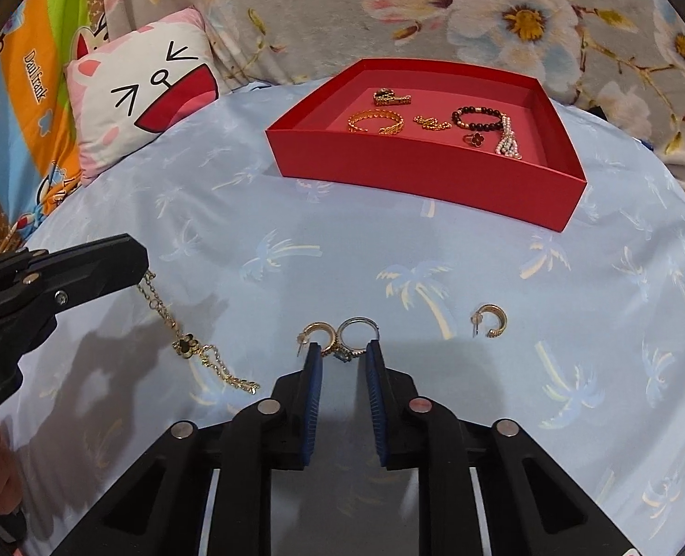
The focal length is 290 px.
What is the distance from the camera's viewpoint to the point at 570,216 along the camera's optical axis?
149mm

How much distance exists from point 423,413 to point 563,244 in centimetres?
17.0

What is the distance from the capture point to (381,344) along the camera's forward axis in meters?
0.132

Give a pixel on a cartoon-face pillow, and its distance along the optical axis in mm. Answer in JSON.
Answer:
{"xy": [145, 91], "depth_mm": 359}

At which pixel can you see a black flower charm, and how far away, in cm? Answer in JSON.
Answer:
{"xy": [186, 343], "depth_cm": 14.0}

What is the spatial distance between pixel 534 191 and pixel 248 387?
0.205 metres

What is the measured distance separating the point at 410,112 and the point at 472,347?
0.918ft

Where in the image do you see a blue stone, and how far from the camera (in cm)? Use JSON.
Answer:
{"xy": [355, 334], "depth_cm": 13.7}

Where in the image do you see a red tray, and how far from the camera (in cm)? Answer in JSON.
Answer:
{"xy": [417, 179], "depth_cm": 19.0}

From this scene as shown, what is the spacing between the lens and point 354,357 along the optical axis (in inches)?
5.06

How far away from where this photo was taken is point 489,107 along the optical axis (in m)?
0.275

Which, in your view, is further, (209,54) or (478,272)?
(209,54)

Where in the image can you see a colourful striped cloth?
[15, 110]

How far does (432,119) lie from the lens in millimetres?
266

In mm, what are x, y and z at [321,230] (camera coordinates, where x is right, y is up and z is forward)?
(-14, 32, 188)

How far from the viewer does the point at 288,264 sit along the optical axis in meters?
0.171

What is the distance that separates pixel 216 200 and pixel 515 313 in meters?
0.244

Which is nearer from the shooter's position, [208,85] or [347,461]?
[347,461]

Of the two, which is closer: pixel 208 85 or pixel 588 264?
pixel 588 264

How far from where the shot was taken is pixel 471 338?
0.127 m

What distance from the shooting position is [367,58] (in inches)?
12.27

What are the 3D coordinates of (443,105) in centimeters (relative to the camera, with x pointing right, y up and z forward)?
(12.3, 21.2, 28.9)

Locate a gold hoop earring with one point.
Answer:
(320, 334)
